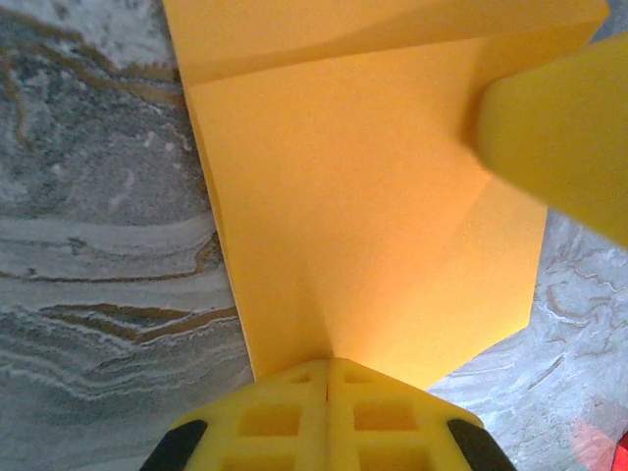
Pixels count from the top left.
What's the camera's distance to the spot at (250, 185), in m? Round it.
roughly 0.07 meters
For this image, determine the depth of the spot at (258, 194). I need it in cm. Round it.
roughly 7 centimeters
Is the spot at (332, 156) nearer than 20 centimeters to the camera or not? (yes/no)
yes
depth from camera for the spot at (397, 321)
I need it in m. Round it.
roughly 0.10 meters
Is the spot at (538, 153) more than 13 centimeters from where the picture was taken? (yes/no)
no
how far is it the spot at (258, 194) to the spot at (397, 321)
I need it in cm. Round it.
roughly 5 centimeters
